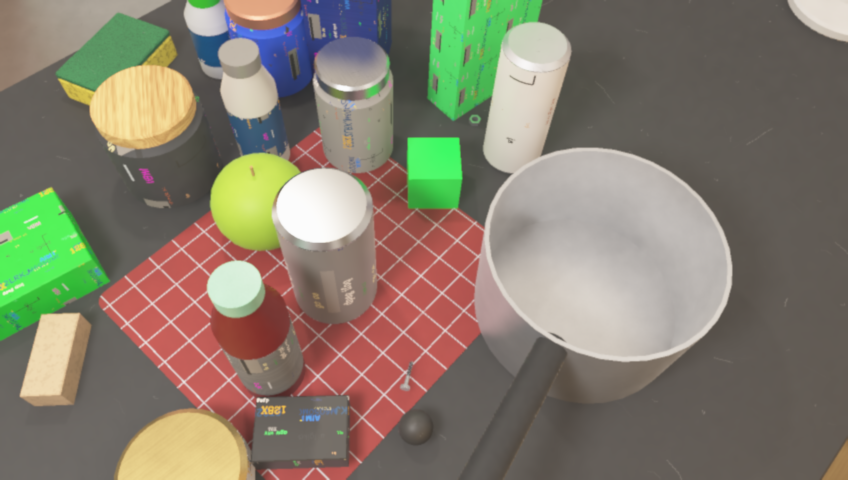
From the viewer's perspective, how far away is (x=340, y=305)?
1.603ft

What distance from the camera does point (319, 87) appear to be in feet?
1.722

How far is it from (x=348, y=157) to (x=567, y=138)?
0.211 m

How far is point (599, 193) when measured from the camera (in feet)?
1.769

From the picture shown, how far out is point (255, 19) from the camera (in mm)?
557

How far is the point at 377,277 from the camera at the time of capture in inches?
21.36

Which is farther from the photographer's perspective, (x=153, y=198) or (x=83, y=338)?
(x=153, y=198)

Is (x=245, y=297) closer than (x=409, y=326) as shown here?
Yes

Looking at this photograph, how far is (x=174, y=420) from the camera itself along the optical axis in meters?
0.442

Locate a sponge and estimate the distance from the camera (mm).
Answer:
[115, 55], 618 mm

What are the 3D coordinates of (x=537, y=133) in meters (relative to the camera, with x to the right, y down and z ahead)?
(0.096, -0.090, 0.556)

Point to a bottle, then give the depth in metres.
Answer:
(255,331), 0.394 metres

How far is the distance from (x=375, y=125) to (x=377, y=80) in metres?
0.045

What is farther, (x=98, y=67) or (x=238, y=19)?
(x=98, y=67)

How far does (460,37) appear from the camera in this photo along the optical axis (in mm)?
548

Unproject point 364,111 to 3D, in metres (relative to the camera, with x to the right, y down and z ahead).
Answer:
(-0.047, -0.102, 0.523)

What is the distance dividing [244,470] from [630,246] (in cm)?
35.2

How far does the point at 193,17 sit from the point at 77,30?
127.3 centimetres

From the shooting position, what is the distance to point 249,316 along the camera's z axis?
385 mm
